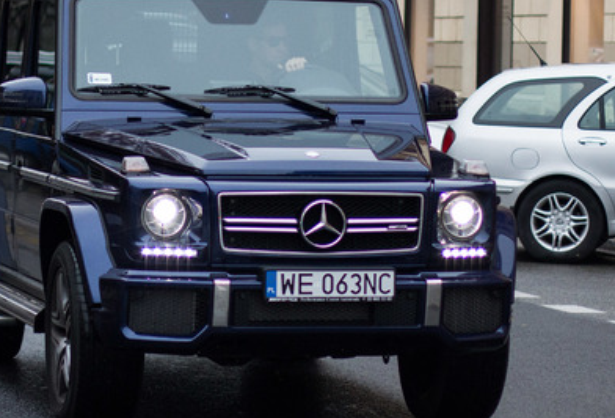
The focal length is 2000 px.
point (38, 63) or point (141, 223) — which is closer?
point (141, 223)

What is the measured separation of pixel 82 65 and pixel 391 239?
5.85ft

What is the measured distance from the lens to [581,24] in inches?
1115

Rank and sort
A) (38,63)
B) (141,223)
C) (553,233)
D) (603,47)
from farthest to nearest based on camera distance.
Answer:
1. (603,47)
2. (553,233)
3. (38,63)
4. (141,223)

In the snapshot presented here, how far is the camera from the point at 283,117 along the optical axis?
849cm

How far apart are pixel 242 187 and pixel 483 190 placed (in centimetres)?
98

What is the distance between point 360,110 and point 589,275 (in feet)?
23.2

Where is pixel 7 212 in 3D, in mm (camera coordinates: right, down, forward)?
(-1399, 19, 9279)

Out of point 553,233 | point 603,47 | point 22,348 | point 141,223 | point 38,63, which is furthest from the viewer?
point 603,47

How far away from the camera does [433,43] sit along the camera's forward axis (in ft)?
106

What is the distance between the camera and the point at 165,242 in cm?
744

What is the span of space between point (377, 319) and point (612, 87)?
904cm

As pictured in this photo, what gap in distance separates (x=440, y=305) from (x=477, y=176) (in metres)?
0.59

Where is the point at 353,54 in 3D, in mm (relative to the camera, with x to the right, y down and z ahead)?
(206, -687, 8892)

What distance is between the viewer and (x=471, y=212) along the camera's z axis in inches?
305

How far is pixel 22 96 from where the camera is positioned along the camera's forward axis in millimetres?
8409

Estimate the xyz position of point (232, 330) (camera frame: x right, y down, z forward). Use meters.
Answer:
(-0.28, 0.45, 7.39)

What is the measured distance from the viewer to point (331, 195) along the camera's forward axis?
7.53 metres

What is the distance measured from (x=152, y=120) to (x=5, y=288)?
4.42 feet

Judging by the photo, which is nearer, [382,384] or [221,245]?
[221,245]

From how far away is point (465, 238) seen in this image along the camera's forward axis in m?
7.73

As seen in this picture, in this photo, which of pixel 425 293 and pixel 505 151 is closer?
pixel 425 293

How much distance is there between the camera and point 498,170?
53.7 ft
